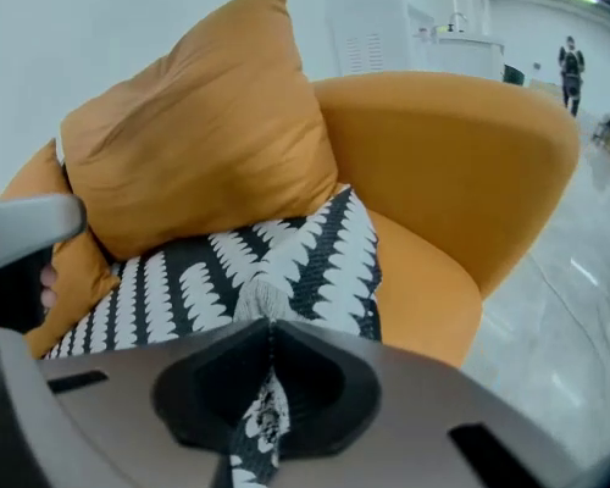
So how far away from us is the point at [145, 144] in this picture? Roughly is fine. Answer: 0.17 metres.
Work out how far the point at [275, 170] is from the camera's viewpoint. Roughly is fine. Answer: 0.22 metres.
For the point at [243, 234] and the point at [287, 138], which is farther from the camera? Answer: The point at [243, 234].
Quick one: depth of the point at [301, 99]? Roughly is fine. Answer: 0.21 metres.
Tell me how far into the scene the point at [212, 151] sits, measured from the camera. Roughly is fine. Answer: 0.19 metres.
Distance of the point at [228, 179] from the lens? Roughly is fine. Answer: 0.21 metres.
